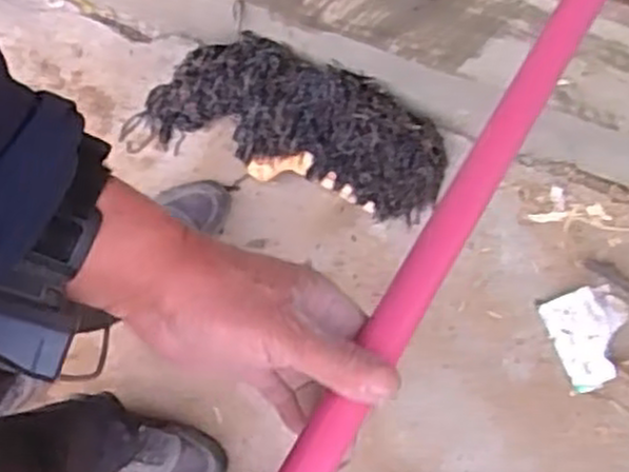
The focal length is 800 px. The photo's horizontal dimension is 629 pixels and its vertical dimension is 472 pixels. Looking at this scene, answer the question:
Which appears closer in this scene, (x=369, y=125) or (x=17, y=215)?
(x=17, y=215)

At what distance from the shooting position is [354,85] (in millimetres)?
1219

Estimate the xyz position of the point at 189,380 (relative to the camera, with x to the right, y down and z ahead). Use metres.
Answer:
(-0.197, 0.227, 1.253)

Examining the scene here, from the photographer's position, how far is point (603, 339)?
1.21 metres

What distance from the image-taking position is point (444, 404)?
4.061 ft

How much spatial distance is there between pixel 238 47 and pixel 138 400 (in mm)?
567

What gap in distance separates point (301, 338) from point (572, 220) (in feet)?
3.22

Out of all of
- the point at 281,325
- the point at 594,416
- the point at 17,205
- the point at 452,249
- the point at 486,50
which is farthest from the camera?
the point at 594,416

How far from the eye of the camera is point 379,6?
113.5 cm

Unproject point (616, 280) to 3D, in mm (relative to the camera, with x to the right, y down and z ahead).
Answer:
(470, 70, 1252)

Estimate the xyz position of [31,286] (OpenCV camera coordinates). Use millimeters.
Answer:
(-127, 22, 359)

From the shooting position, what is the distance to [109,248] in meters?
0.36

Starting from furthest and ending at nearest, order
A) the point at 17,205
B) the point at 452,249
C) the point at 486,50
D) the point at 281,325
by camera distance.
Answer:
the point at 486,50 > the point at 452,249 > the point at 281,325 > the point at 17,205

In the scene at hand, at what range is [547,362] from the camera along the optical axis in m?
1.25

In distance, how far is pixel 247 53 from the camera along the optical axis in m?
1.20

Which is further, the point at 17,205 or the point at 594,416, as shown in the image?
the point at 594,416

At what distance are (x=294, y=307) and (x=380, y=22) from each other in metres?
0.82

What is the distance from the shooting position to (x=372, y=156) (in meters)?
1.23

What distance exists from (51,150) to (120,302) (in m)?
0.08

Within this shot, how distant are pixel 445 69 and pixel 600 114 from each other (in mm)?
221

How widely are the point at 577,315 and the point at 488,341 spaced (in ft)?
0.46

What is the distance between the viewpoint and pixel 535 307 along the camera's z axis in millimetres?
1253

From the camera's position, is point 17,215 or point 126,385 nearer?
point 17,215
